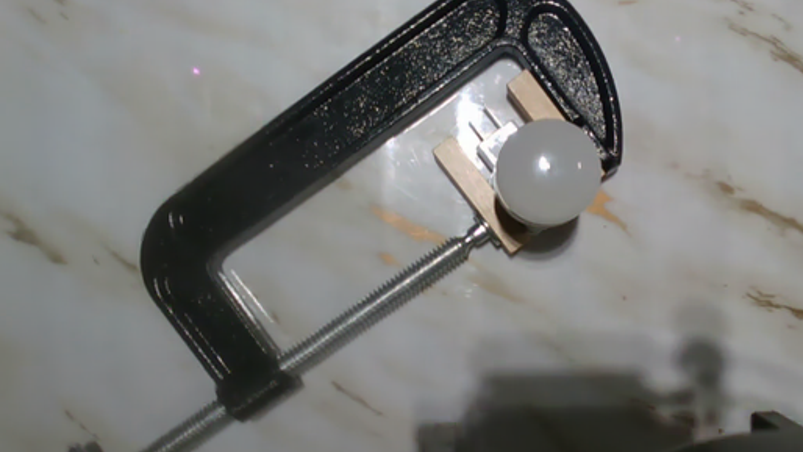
Estimate the bulb's real width, not how big it looks in the image. [millimetres]
Answer:
roughly 49 millimeters
